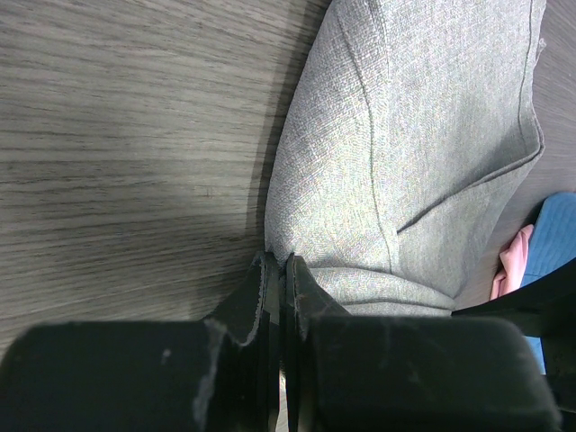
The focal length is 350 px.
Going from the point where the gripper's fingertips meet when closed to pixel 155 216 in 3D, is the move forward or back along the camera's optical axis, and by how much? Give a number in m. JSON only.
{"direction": "back", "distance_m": 0.033}

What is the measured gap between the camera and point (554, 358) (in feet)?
0.77

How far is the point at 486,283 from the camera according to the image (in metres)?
0.36

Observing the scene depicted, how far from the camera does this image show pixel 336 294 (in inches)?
6.88

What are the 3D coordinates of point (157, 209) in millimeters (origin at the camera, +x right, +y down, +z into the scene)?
(-43, -3, 116)

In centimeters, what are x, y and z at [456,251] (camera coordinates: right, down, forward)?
(12.3, 2.5, 25.7)

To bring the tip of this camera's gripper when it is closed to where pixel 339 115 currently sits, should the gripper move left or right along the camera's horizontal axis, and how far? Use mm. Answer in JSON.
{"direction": "right", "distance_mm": 23}

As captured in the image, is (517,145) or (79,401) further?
(517,145)

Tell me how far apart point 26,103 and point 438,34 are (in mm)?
173

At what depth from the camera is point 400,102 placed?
171mm

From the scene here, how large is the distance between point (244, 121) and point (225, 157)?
0.048ft

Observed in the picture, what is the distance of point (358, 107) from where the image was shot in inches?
5.57

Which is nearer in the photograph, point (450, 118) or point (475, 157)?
point (450, 118)

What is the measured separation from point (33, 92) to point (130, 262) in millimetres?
56

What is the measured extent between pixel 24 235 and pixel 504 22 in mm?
260

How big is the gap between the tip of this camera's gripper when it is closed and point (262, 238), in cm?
1.2

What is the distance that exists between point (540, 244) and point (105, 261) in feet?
1.35

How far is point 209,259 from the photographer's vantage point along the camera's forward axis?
13.6 centimetres

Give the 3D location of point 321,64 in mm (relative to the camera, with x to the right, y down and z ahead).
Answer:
(12, -57, 132)

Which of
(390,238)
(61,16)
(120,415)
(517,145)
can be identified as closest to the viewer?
(120,415)

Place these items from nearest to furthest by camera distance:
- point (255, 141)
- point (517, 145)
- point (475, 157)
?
point (255, 141), point (475, 157), point (517, 145)

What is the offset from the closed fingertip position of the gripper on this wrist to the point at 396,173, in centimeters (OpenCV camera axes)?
(6.0, -4.2, 3.6)

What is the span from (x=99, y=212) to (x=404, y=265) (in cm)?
17.3

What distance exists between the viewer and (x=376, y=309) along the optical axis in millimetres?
199

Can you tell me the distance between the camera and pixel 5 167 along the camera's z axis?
0.09 meters

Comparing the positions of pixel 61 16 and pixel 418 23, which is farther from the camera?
pixel 418 23

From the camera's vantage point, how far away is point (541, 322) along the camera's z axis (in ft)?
0.78
